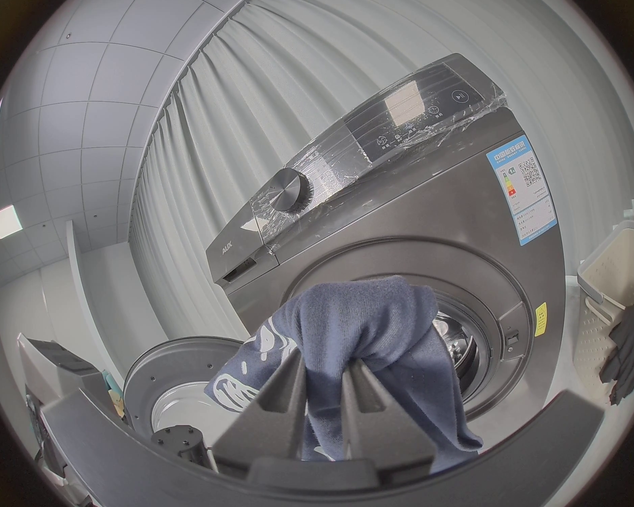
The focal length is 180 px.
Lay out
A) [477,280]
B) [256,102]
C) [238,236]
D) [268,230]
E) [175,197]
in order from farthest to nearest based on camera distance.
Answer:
1. [175,197]
2. [256,102]
3. [238,236]
4. [268,230]
5. [477,280]

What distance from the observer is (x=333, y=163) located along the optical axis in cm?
19.8

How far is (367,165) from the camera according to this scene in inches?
7.00

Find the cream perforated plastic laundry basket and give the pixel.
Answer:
(613,277)

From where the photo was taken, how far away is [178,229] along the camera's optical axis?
135.0 cm

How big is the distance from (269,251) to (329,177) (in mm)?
147

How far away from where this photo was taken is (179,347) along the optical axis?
25.3cm

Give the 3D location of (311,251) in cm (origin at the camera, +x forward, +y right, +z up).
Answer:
(24.9, -0.8, 0.3)

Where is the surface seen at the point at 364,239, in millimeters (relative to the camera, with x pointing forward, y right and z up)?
(212, 59, 17)

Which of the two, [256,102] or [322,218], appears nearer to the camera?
[322,218]

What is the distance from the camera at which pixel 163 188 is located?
4.465 ft

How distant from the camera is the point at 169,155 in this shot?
1.213 m

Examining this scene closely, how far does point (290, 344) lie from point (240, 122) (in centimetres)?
120.5

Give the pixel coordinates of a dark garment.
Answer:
(627, 345)

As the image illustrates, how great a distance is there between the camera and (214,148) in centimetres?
96.5

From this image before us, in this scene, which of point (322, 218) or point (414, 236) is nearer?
point (414, 236)

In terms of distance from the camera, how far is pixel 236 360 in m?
0.091

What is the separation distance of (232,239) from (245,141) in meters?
0.843

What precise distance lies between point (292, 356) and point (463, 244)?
20.6cm
